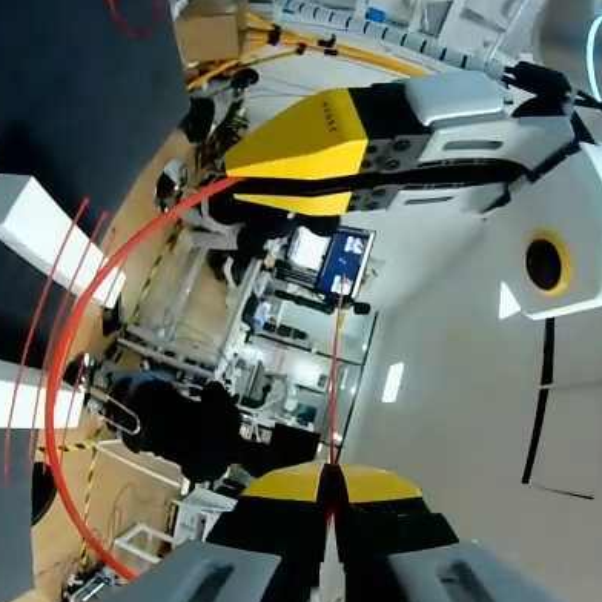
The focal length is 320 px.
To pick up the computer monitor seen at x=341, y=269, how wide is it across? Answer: 33.6 centimetres
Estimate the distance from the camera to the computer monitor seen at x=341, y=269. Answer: 255.2 centimetres
